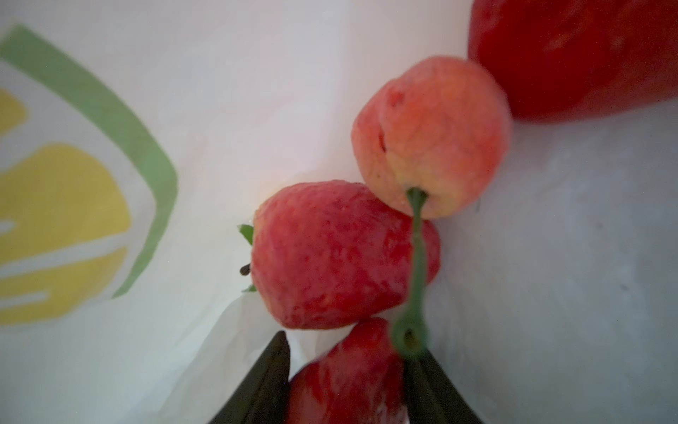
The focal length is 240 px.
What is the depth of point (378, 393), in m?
0.070
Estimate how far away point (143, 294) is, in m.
0.187
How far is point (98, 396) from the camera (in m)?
0.199
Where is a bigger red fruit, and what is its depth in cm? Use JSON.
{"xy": [347, 389], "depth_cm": 6.8}
